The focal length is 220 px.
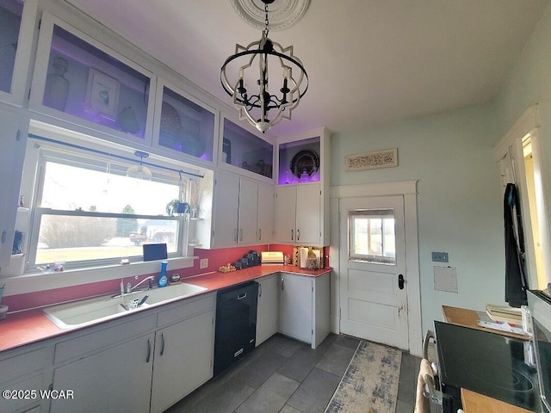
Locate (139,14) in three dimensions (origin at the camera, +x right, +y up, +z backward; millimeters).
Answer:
(-951, 1350, -1574)

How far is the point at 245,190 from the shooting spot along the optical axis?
3062 mm

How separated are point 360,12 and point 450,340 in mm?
2250

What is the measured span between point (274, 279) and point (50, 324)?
7.15 ft

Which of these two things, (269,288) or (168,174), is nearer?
(168,174)

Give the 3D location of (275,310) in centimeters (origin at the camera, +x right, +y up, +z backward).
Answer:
(-1, -141, -305)

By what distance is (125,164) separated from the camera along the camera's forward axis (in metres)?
2.12

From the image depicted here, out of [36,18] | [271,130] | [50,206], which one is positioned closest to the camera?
[36,18]

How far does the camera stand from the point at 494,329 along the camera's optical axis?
1600 millimetres

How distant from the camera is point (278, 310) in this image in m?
3.11

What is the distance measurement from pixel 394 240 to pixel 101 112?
3361mm

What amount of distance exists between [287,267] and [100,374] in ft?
7.72

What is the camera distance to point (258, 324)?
275 cm

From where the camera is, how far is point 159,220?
8.09ft

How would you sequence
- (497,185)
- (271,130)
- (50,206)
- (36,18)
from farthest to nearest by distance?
(271,130) > (497,185) > (50,206) > (36,18)

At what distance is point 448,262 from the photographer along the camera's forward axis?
8.63 ft

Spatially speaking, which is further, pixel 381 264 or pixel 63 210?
pixel 381 264

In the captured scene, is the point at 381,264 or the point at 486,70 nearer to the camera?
the point at 486,70

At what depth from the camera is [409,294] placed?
2.80m

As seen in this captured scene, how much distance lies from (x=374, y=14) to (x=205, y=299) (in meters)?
2.62

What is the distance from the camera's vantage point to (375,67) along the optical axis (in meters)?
2.04

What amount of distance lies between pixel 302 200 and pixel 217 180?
1332 mm

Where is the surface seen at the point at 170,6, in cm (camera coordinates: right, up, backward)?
(-71, 135, -151)
